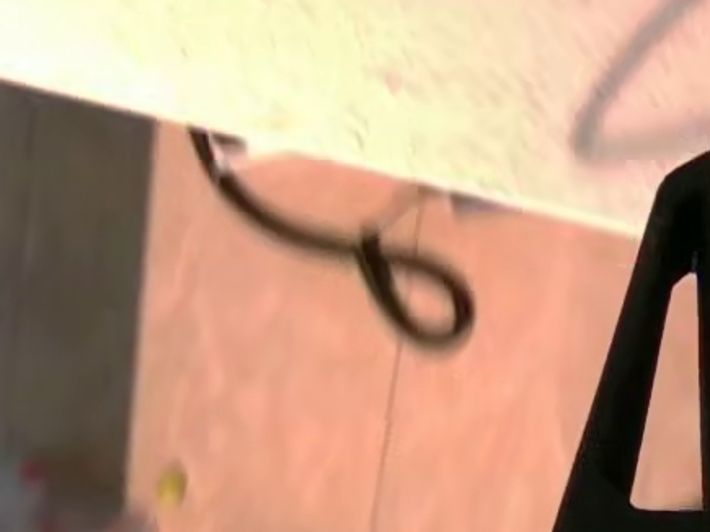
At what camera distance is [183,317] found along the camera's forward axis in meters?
1.586

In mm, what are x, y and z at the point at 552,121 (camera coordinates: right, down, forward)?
(67, -49, 358)

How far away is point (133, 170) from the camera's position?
1.579 meters

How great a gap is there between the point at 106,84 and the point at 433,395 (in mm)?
995

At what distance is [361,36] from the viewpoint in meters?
0.385

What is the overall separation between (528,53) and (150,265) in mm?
1281

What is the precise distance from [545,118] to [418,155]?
50 mm

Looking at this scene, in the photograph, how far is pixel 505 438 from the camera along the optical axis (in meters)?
1.349

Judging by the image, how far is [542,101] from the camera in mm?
359

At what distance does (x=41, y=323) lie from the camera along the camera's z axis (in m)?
1.687

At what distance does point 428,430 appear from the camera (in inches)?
54.88

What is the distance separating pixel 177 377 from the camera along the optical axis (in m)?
1.601

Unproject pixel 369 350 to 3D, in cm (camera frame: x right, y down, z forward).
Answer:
(2.7, 10.9, 142.5)

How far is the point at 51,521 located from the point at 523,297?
0.780 m

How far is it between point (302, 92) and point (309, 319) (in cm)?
108.2

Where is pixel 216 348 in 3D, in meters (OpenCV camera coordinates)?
(-0.176, 0.113, 1.561)

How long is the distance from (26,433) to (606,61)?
59.21 inches

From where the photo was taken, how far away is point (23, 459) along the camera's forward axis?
1.725 meters
